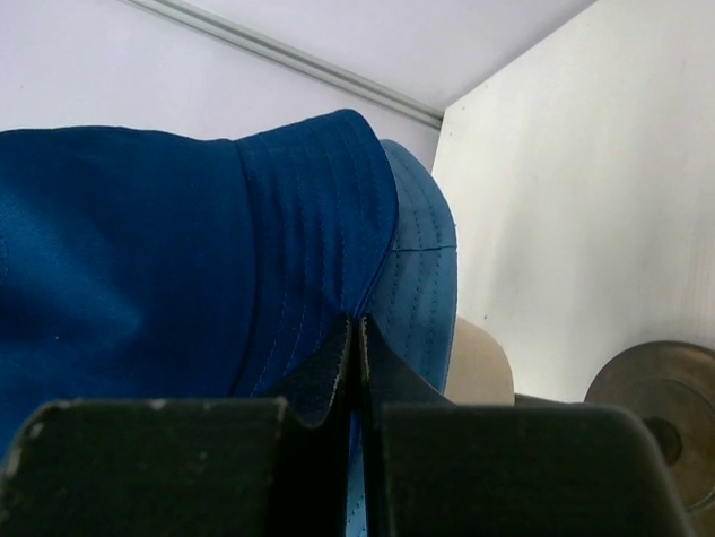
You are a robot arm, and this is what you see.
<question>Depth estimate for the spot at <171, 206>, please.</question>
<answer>Estimated at 6.1 inches.</answer>
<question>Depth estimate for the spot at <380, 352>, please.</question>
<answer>Estimated at 4.3 inches.</answer>
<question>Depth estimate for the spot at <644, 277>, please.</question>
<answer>Estimated at 15.5 inches.</answer>
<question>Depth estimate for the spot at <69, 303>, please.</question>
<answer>Estimated at 5.6 inches.</answer>
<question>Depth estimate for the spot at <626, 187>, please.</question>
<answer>Estimated at 17.2 inches.</answer>
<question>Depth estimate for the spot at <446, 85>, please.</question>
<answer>Estimated at 32.3 inches.</answer>
